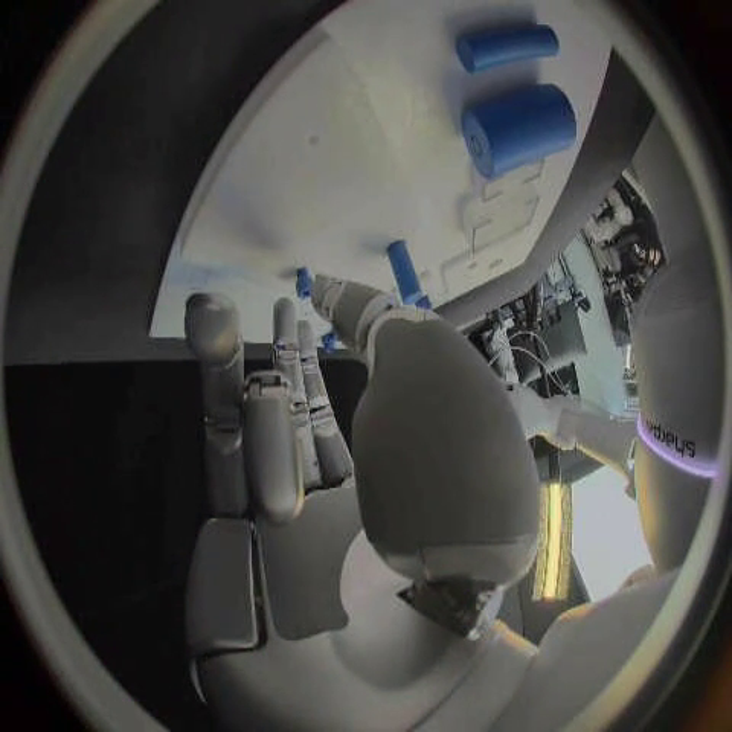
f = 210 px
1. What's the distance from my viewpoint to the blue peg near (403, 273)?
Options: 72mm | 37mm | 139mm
139mm
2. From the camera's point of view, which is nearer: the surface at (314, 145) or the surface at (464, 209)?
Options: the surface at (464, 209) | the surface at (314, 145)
the surface at (314, 145)
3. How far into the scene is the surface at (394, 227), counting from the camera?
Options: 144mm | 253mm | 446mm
144mm
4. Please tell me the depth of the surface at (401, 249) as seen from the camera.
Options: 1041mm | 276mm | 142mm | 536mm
142mm
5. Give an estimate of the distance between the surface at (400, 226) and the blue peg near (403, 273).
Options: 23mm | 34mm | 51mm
34mm
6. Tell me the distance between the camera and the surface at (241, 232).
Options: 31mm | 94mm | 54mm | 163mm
94mm
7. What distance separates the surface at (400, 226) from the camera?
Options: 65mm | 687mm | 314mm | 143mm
143mm
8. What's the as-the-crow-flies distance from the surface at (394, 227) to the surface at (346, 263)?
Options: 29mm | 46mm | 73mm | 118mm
46mm
